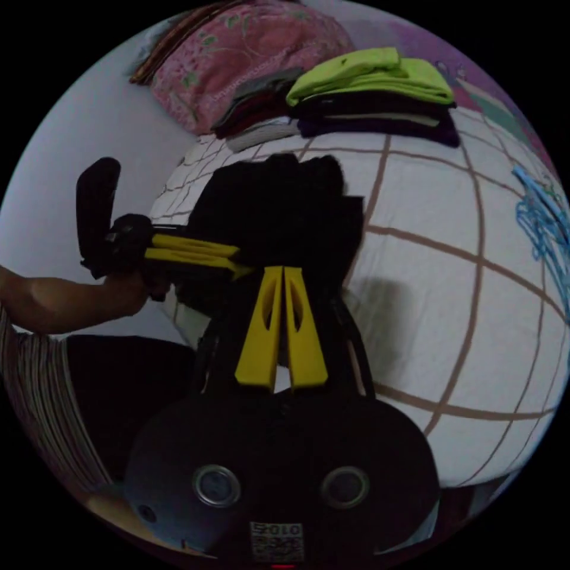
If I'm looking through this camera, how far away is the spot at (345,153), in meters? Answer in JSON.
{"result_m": 0.248}
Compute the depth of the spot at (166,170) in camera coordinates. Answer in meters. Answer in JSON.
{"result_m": 0.686}
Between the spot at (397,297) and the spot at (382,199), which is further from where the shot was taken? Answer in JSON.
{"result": "spot at (382,199)"}
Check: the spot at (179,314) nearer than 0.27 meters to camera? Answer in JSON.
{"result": false}
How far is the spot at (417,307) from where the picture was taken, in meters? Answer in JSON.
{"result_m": 0.156}
